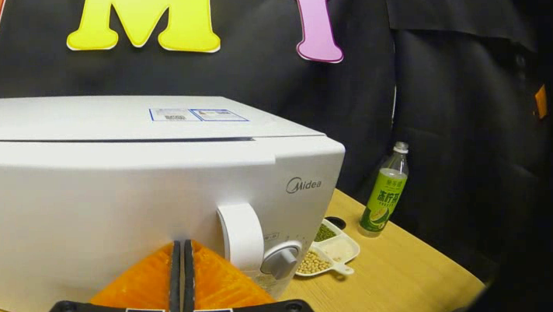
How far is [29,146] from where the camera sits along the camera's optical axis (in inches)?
3.16

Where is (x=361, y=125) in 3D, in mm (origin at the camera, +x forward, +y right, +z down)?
(774, 283, -102)

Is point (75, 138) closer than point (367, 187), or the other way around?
point (75, 138)

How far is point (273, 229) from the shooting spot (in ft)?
0.56

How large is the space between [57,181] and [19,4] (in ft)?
1.79

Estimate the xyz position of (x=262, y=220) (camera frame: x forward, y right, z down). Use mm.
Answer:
(160, -7, 48)

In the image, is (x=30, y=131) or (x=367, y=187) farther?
(x=367, y=187)

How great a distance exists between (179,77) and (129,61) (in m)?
0.12

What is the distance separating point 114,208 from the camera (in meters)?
0.10

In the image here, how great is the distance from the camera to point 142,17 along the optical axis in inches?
15.25

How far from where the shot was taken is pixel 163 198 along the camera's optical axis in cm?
11.7

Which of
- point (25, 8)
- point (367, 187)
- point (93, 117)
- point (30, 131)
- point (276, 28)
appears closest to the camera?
point (30, 131)

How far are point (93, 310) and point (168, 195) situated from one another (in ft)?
0.25

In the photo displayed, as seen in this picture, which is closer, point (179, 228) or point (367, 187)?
point (179, 228)

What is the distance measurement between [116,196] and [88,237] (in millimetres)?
38

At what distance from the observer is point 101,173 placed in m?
0.10

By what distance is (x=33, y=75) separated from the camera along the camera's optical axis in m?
0.28

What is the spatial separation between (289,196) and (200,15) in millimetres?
514

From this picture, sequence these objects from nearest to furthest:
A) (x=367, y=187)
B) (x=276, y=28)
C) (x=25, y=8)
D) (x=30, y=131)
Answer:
(x=30, y=131)
(x=25, y=8)
(x=276, y=28)
(x=367, y=187)

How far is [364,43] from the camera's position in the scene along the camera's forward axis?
0.72 metres

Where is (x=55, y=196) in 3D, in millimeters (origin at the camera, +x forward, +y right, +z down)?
(85, -105, 26)

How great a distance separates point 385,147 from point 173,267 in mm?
886

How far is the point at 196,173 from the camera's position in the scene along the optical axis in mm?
121
